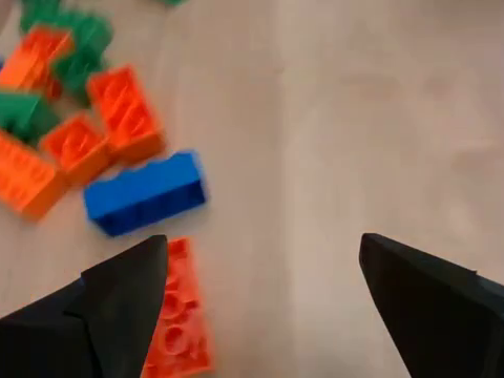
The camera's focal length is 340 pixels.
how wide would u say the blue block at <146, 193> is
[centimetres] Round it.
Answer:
3 cm
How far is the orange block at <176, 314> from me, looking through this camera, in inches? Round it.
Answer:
7 in
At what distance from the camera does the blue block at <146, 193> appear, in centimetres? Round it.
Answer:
19 cm
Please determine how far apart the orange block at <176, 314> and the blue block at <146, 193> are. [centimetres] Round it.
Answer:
7 cm
